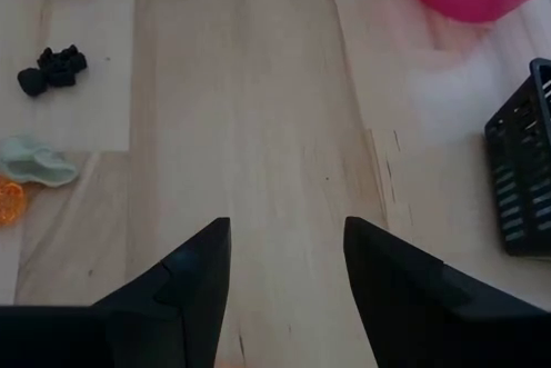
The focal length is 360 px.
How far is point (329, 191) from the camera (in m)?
0.203
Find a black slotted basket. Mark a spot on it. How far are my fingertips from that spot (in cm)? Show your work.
Where the fingertips would meet: pixel (286, 230), depth ≈ 10.9 cm
Black slotted basket: pixel (544, 128), depth ≈ 18.3 cm
Ahead = object depth - fingertip depth = 18.3 - 10.9 = 7.4 cm
Right of the fingertips ≈ 13.9 cm
Down from the fingertips ≈ -3.9 cm
Straight-line distance = √(ahead² + right² + down²) = √(7.4² + 13.9² + (-3.9)²) = 16.2 cm
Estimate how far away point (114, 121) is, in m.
0.194
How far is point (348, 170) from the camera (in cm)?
21.1
